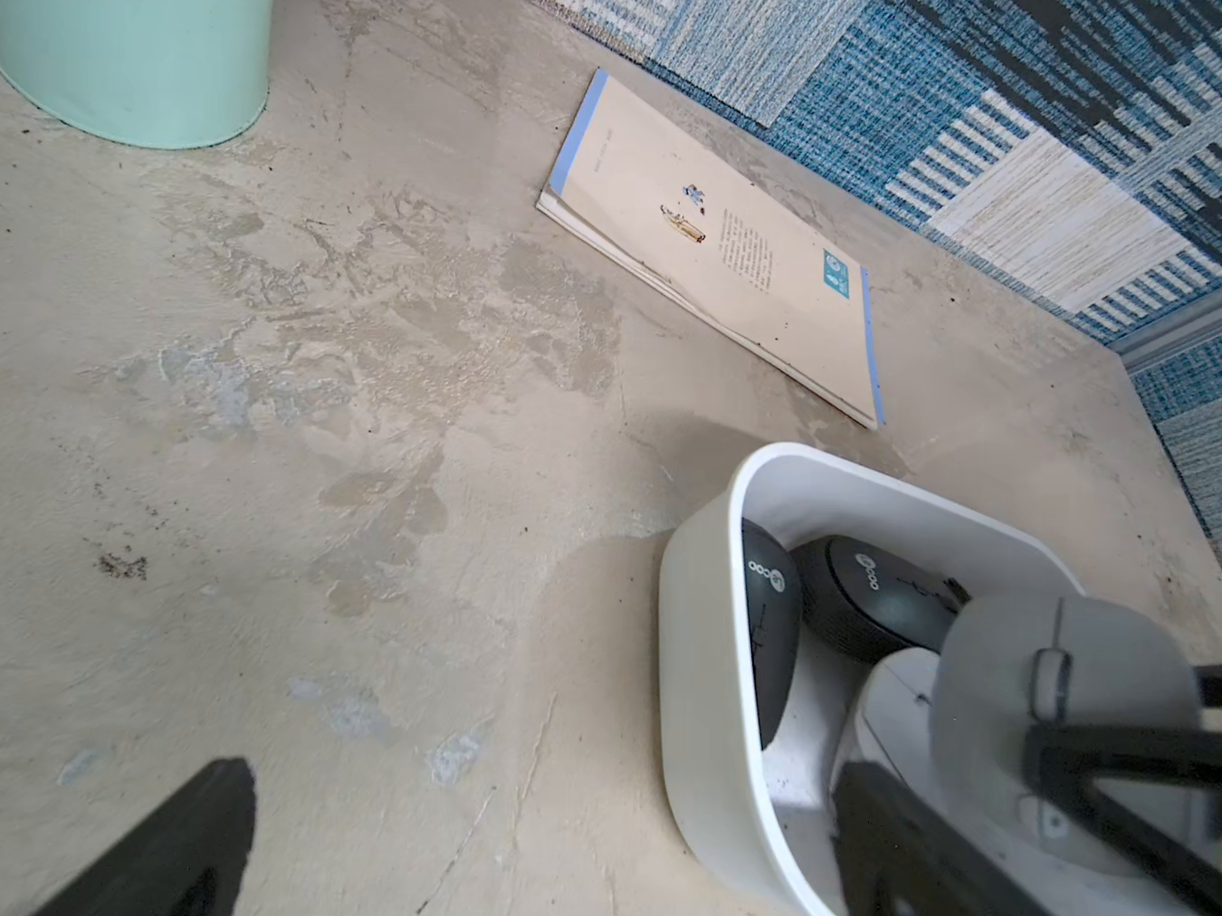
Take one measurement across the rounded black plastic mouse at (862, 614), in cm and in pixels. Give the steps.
True span ~ 5.3 cm
Edge pixels: (844, 653), (891, 553)
Apparent span = sqrt((891 - 844)**2 + (653 - 553)**2) = 110 px
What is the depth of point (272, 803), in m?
0.181
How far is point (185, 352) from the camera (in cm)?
22.5
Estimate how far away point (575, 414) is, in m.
0.296
